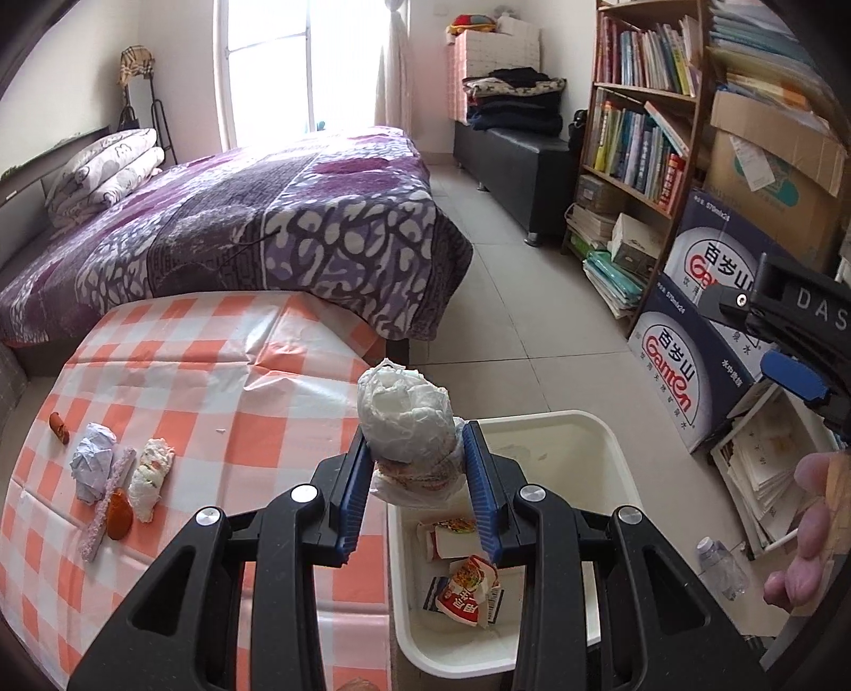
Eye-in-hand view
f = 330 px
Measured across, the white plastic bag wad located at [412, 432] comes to 0.03 metres.
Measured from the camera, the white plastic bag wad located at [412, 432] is 0.10 metres away.
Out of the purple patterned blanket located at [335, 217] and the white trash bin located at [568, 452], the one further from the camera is the purple patterned blanket.
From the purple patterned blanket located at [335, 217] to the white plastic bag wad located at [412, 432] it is 0.46 metres.
